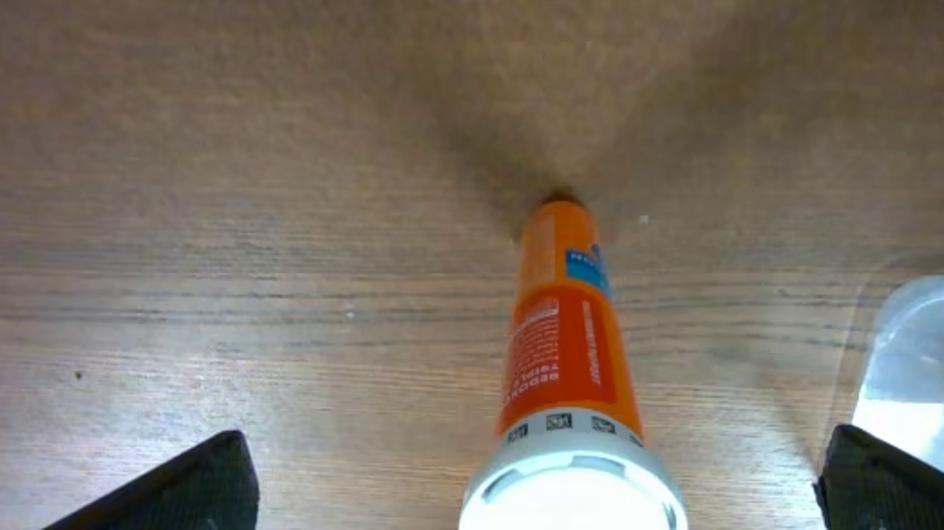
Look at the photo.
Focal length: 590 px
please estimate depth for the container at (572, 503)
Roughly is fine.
3 in
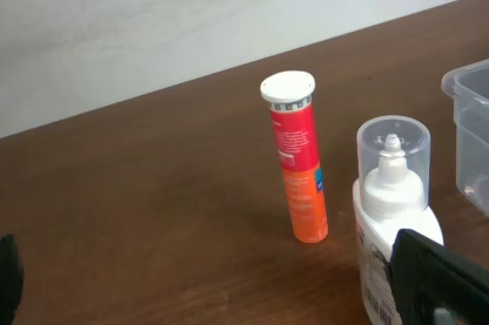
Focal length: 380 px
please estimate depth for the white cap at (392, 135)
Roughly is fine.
7 in
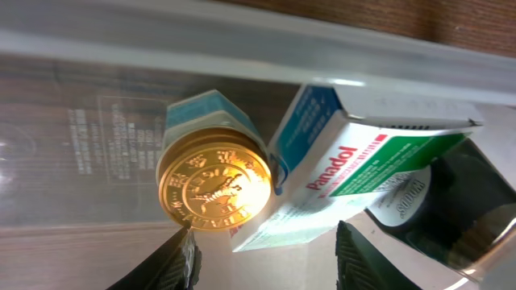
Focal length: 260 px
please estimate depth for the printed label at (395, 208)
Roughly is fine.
4 in
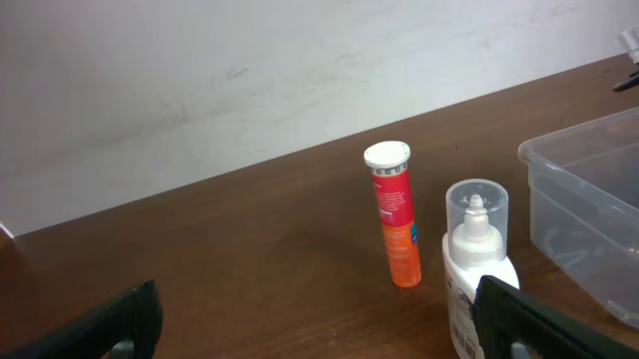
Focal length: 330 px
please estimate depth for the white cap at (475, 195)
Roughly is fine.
7 in
